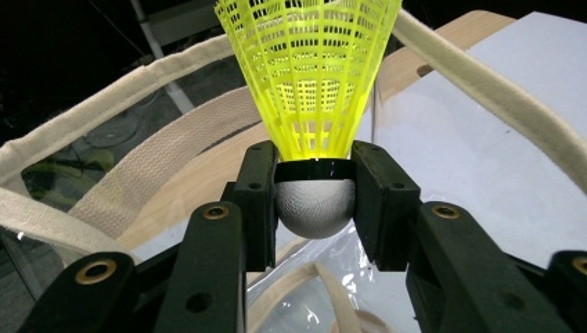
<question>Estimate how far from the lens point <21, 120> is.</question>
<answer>1.323 metres</answer>
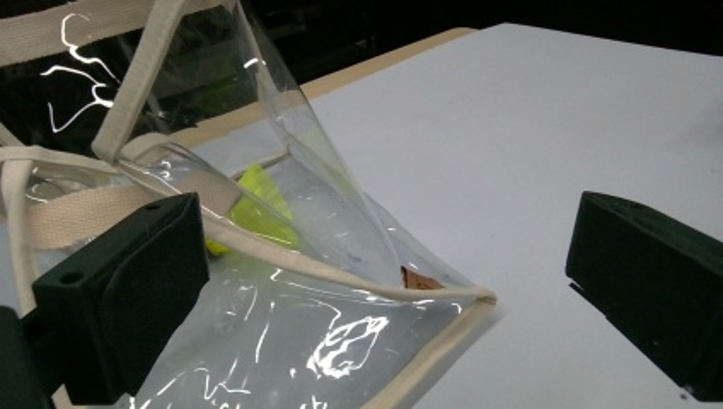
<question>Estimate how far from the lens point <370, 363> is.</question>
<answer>0.195 metres</answer>
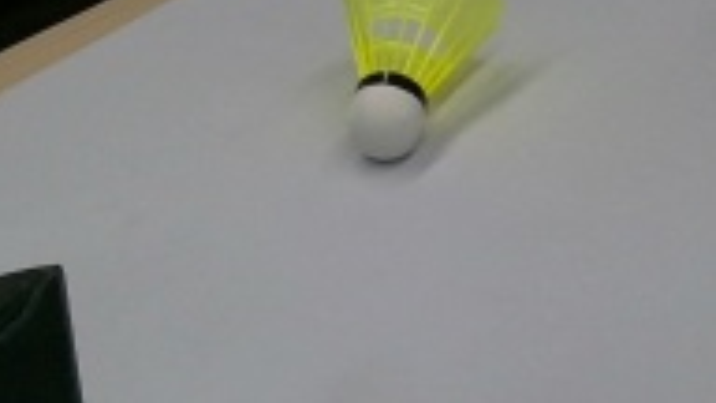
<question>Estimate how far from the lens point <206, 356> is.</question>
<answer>0.229 metres</answer>
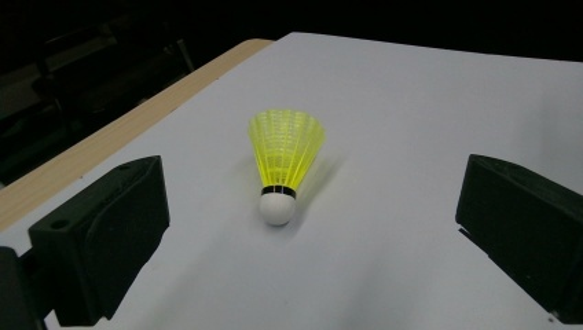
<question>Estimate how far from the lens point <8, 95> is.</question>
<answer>1.215 metres</answer>
